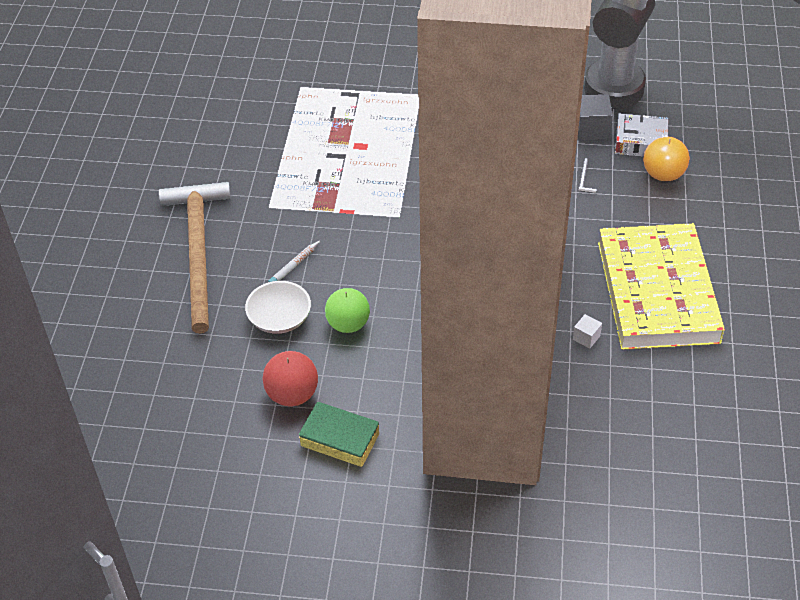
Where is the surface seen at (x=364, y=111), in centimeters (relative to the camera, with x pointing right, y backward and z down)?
(-6.1, -221.1, -32.2)

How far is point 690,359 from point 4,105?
1.24m

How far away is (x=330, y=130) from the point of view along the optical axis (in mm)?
2181

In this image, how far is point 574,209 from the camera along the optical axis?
6.719 feet

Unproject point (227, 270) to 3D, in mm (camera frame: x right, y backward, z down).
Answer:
(-263, -1978, -45)

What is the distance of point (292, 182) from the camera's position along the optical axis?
6.893 feet

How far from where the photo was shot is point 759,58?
2283 mm

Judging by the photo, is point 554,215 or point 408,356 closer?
point 554,215

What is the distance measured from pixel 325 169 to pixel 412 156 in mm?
145

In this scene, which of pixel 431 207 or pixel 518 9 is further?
pixel 431 207

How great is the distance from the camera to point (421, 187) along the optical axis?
132.8cm

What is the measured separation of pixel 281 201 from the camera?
6.800ft

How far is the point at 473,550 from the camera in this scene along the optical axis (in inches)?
65.05

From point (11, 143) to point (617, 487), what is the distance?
116.7cm

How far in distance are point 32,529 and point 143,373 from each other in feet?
2.68

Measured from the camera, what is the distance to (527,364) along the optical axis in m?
1.52

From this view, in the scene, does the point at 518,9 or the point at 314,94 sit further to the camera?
the point at 314,94
